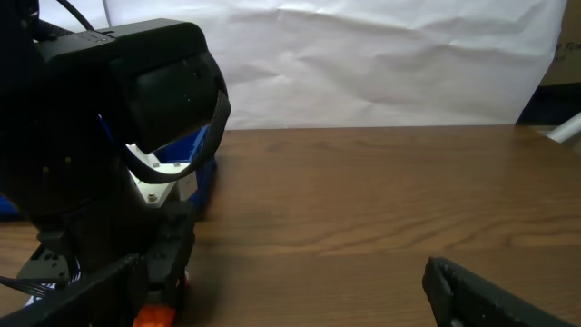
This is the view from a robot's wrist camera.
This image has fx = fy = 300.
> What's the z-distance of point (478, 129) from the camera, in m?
About 0.620 metres from the camera.
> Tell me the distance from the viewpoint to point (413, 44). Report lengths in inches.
The camera is 21.3 inches from point (413, 44).
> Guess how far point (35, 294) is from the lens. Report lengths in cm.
I'd say 18.5 centimetres.
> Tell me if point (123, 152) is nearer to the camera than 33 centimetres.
Yep.
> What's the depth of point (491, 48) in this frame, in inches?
Roughly 21.8 inches.
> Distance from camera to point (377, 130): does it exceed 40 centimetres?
Yep.
